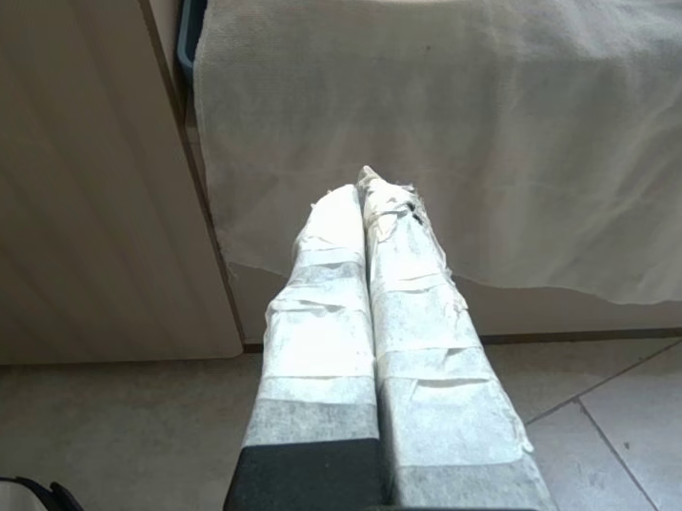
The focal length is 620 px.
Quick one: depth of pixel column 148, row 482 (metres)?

Around 0.683 metres

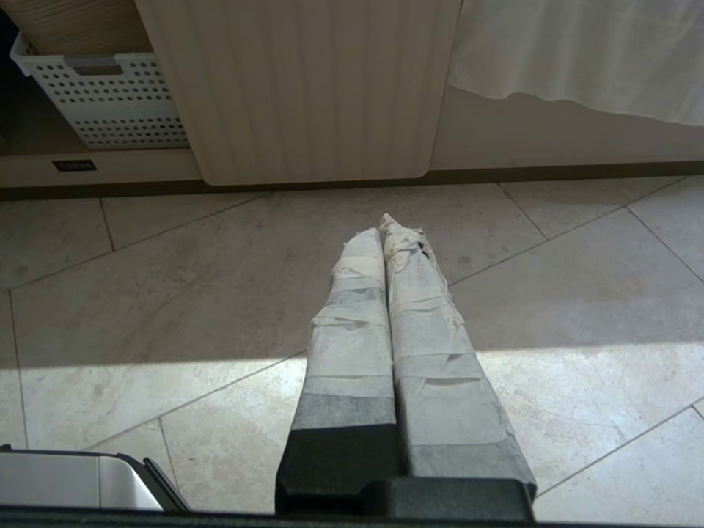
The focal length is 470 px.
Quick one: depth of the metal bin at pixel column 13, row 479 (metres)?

Around 0.459 metres

